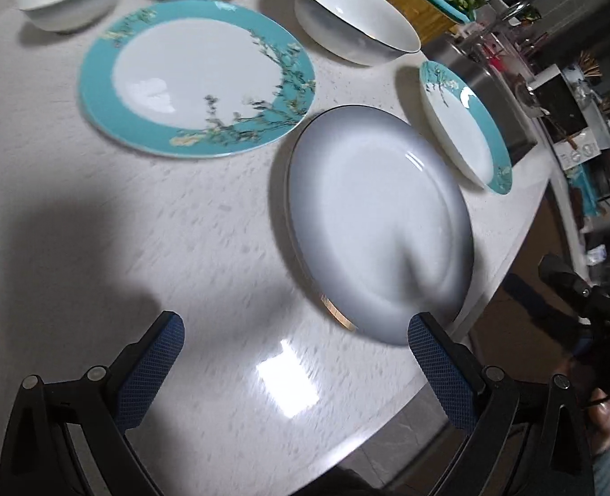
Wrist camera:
The camera is separated from the white countertop located at (81, 218) by 6 inches.
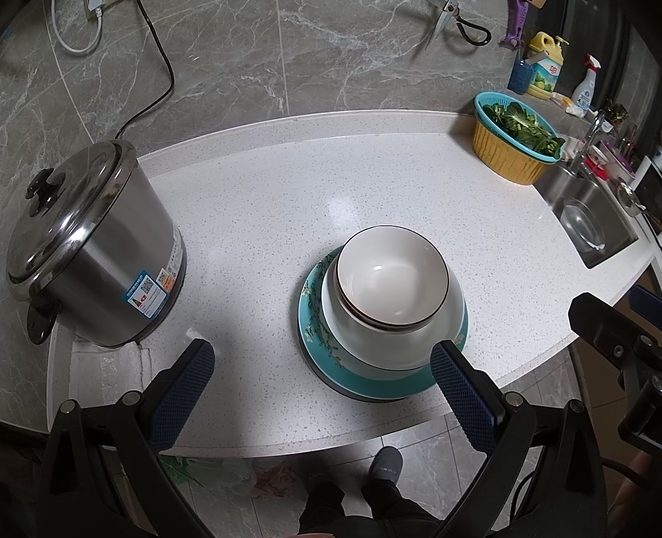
The camera is separated from the teal floral plate located at (326, 357) by 11 inches.
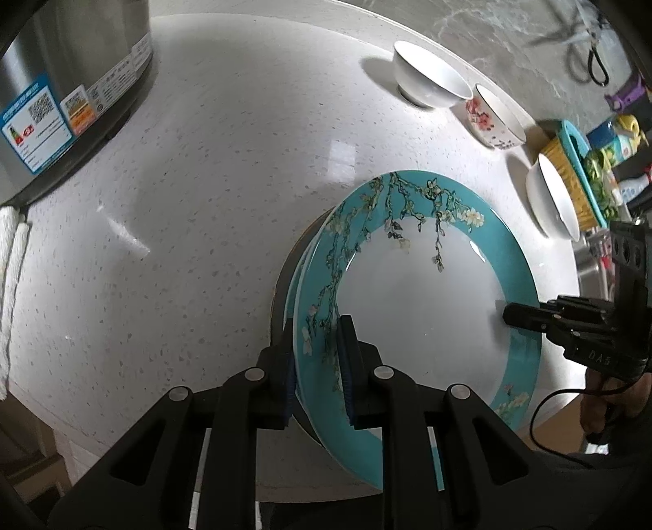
The camera is separated from the spot at (411, 281) by 7 inches.
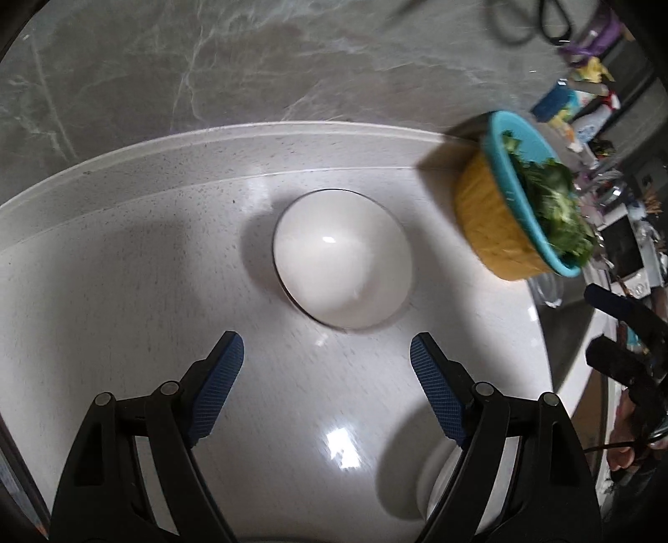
The camera is separated from the lone bowl located at (342, 259) by 9 inches.
